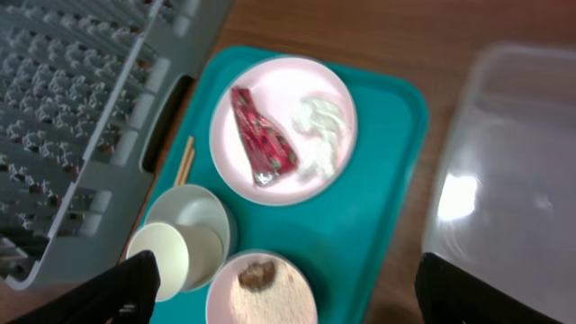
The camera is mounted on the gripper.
> Give the depth of the point at column 458, row 264 relative to the camera.
28.1 centimetres
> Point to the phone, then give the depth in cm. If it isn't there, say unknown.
unknown
> Measure how far the point at column 13, row 227 and the white tissue near column 321, row 143 are from each other. If it isn't there, say unknown.
47.5 centimetres
